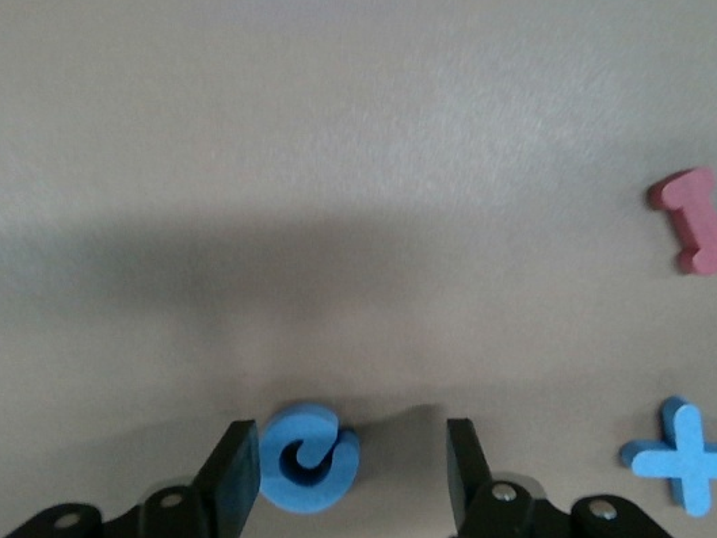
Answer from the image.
The photo places the small blue curled foam letter located at (308,456) at a depth of 6.2 inches.
The photo places the spot at pixel (65,49) at a depth of 6.1 inches.
The photo places the spot at pixel (73,491) at a depth of 6.7 inches.
The photo places the blue plus located at (683,457) at a depth of 6.4 inches.
The photo places the spot at pixel (3,239) at a depth of 6.3 inches.
The photo places the spot at pixel (598,377) at a depth of 6.5 inches.
From the lens, the spot at pixel (462,123) is about 6.2 inches away.
